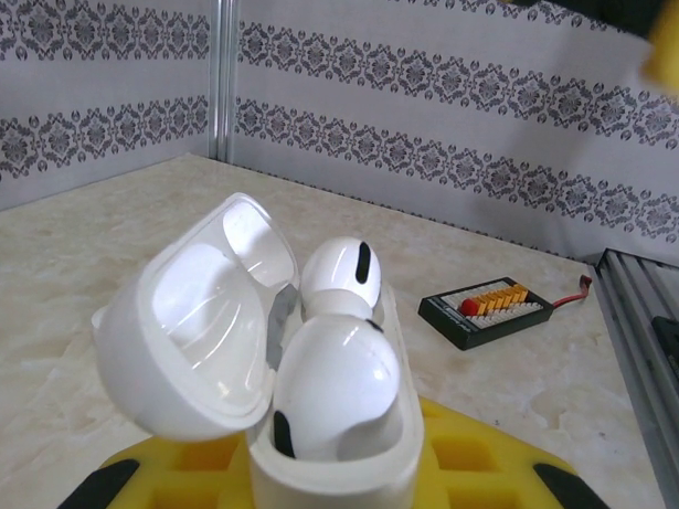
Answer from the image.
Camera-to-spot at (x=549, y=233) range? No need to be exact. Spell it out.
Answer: seventy-three centimetres
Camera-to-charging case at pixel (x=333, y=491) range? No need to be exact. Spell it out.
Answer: five centimetres
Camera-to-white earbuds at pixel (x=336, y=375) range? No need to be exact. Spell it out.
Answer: five centimetres
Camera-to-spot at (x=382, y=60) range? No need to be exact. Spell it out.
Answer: seventy-two centimetres
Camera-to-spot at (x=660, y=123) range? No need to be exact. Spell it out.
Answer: sixty-two centimetres
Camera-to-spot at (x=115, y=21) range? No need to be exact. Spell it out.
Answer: fifty-nine centimetres
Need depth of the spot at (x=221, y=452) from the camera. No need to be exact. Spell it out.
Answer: seven centimetres
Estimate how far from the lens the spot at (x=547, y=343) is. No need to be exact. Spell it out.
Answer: forty-five centimetres
